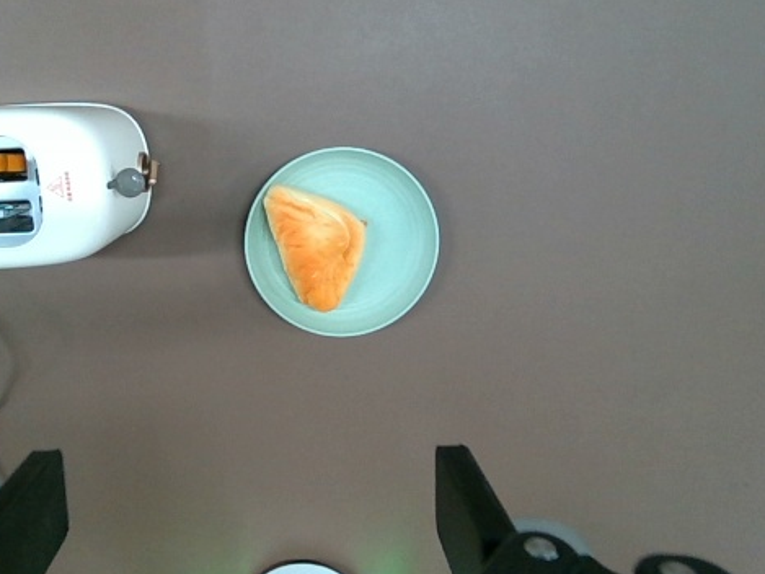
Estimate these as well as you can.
(1) In this camera frame, is the toaster above or below where the gripper is pointing, i.e. should it move up or down?
a. down b. up
Solution: b
(2) Test item: indicate whether the toaster is located left or right of the gripper.
a. left b. right
Solution: a
(3) How far to go forward till I'm level with the toaster?
a. 35.2 centimetres b. 74.7 centimetres c. 51.3 centimetres
Solution: a
